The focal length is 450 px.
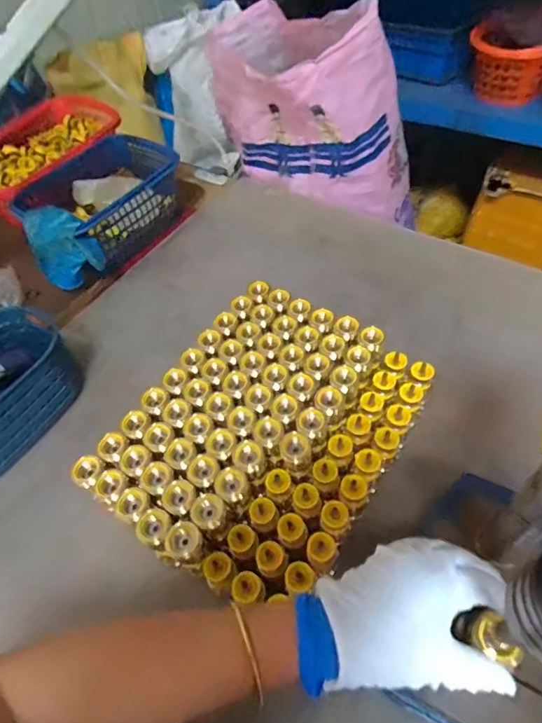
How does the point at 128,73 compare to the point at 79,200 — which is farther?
the point at 128,73

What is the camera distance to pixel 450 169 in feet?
4.638

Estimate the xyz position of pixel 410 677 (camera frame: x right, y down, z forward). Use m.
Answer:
(0.088, 0.197, 0.282)

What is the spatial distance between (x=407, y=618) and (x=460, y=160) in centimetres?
145.5

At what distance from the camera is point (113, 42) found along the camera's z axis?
1.003 metres

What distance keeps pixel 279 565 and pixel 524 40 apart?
109.1 centimetres

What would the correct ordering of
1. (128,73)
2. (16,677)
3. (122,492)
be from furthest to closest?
(128,73)
(122,492)
(16,677)

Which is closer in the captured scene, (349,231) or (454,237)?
(349,231)

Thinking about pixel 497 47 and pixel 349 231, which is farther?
pixel 497 47

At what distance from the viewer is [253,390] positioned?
0.486 m

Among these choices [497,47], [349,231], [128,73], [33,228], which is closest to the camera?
[33,228]

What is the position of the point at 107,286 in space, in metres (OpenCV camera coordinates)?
(-0.257, -0.119, 0.712)

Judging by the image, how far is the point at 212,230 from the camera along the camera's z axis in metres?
0.808

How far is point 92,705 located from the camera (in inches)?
10.62

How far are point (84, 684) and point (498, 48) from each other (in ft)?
4.086

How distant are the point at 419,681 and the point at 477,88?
3.879 feet

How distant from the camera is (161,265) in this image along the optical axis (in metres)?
0.754

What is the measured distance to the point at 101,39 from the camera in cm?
97.4

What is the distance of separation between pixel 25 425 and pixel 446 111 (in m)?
1.075

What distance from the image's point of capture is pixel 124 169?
80.5cm

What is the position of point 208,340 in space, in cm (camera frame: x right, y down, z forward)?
(-7.4, -2.5, 53.4)

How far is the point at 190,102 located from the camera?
1011mm

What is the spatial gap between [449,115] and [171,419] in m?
0.970
